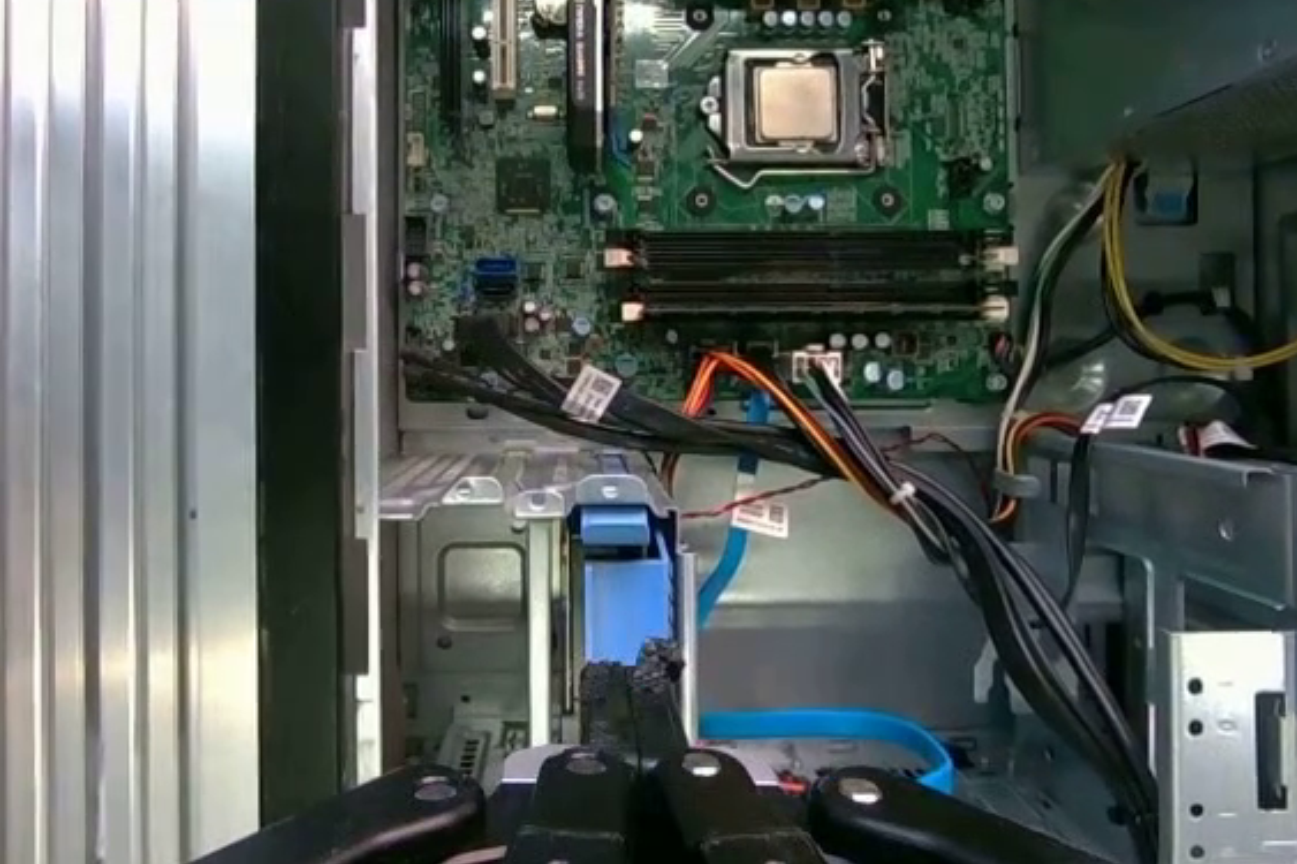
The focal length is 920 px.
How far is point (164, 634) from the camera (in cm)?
38.3
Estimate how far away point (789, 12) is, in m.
0.362
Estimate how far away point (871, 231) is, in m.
0.361
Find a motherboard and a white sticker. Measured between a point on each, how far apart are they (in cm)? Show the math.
Motherboard: at (706, 51), depth: about 36.6 cm
White sticker: at (588, 397), depth: about 29.5 cm
Offset across the image: about 14.3 cm
Depth offset = 36.6 - 29.5 = 7.1 cm
Straight-line distance = sqrt(offset across the image^2 + depth offset^2) = sqrt(14.3^2 + 7.1^2) = 16.0 cm
